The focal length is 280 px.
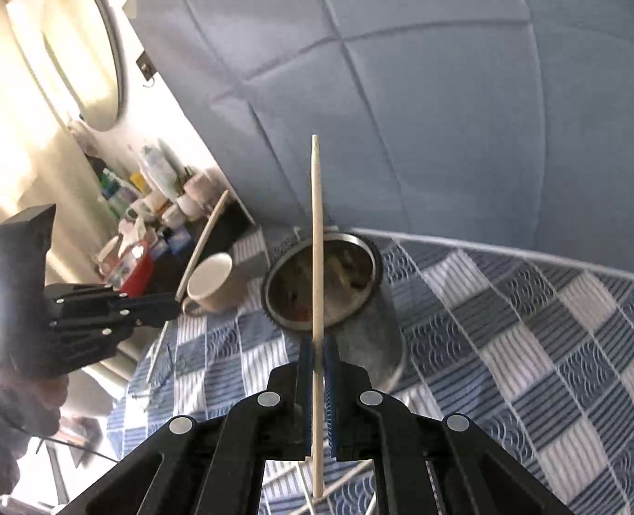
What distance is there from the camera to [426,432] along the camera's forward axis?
64 millimetres

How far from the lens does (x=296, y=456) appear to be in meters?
0.061

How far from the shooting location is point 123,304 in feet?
0.618

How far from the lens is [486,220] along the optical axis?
343mm

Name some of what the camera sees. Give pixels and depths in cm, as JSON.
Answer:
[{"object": "grey padded wall", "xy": [405, 105], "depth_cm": 28.6}, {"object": "shelf", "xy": [168, 262], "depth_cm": 57.4}]

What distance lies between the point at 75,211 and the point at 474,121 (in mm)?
1213

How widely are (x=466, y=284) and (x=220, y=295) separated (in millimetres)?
384

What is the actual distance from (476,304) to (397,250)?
159 millimetres

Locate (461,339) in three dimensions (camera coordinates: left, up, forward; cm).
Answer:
(-17.7, -9.8, 30.4)

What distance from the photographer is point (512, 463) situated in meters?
0.043

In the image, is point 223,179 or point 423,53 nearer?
point 423,53

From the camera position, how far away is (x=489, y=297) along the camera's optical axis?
0.325 meters

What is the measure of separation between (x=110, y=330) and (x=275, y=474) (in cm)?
25.4

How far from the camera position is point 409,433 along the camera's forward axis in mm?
60

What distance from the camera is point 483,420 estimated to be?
0.227m

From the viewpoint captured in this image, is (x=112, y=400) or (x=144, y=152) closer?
(x=144, y=152)

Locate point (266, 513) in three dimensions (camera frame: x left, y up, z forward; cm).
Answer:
(5.8, -29.7, 22.5)

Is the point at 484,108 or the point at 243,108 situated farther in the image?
the point at 243,108
